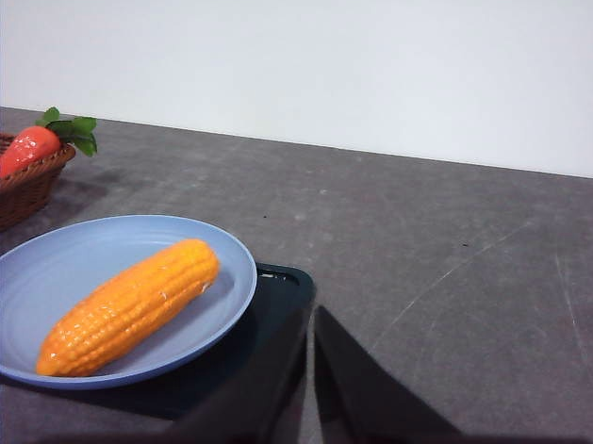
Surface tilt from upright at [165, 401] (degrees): 86
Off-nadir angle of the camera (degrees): 63
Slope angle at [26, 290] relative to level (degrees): 26
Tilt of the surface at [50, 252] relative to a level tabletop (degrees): 47
